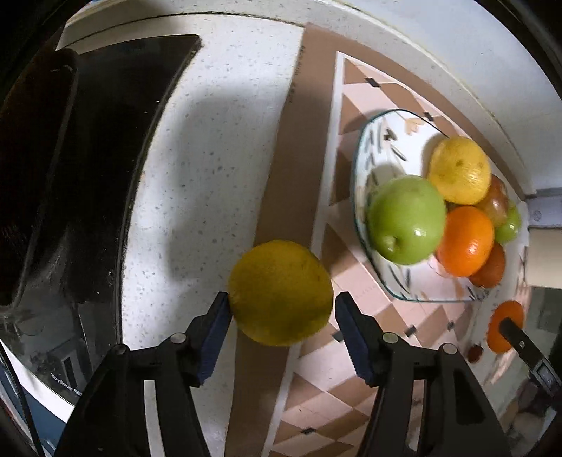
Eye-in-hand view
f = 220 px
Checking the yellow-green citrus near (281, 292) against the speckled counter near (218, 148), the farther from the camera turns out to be the speckled counter.
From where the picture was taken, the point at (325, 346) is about 15.1 cm away.
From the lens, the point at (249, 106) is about 13.4 cm away.
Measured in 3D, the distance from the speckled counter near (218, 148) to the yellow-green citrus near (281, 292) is 10.1 cm.
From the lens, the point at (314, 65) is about 14.3 cm away.
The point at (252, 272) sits 10.2 cm from the camera.
